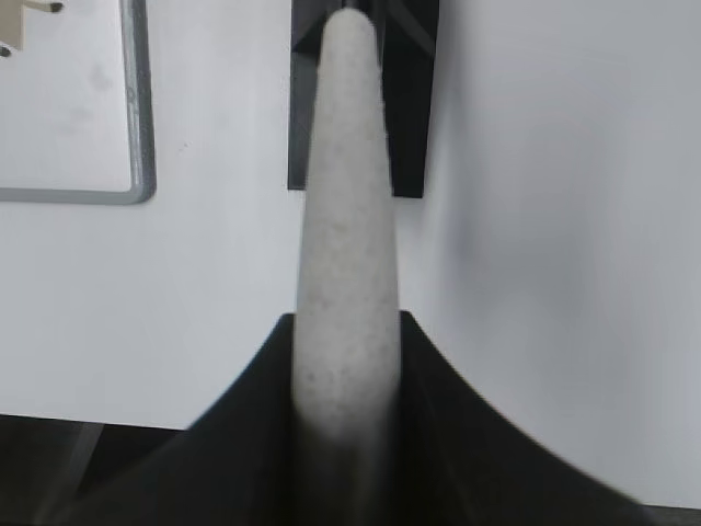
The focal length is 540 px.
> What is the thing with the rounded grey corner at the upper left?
It is a flat, pale item with a grey rim, possibly a tray or a small board, only partly in view.
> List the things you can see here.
I can see a long pale speckled object, dark gripper parts, a black object, a grey-rimmed flat item, a bit of something beige and a white surface.
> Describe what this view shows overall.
A long, pale, speckled object runs up the middle of the view, with dark gripper parts on either side of its lower end. Behind it is a white surface with a black object at the top and part of a grey-rimmed item in the upper left corner.
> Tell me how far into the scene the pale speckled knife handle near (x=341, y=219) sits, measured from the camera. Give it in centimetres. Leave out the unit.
9.8
